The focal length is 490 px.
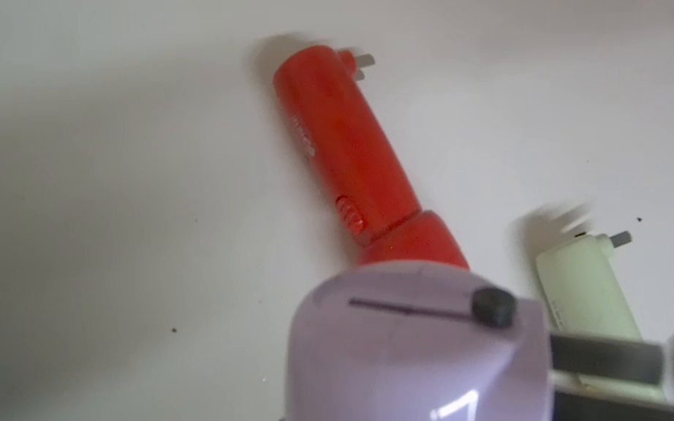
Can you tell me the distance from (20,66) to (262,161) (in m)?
0.10

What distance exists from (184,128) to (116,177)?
3.4 cm

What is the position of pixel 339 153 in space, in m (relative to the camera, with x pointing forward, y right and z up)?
(0.216, 0.003, 0.024)

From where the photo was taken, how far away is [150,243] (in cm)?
21.6

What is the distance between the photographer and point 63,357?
0.653 feet

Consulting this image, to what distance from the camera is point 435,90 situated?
27.3cm

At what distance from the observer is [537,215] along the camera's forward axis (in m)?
0.27

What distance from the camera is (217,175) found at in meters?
0.23

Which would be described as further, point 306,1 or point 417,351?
point 306,1

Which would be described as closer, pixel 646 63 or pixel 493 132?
pixel 493 132

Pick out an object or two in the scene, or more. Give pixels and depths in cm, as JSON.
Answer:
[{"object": "lilac flashlight", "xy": [390, 414], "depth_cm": 7.1}]

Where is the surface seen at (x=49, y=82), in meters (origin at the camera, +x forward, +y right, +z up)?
(0.222, -0.118, 0.052)

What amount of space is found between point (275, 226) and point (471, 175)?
0.363ft

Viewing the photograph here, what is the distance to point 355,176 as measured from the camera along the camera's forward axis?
213 mm

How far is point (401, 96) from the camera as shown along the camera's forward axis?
0.873ft

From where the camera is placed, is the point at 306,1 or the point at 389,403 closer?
the point at 389,403

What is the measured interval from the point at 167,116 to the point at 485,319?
0.19 meters

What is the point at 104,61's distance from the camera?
230 mm
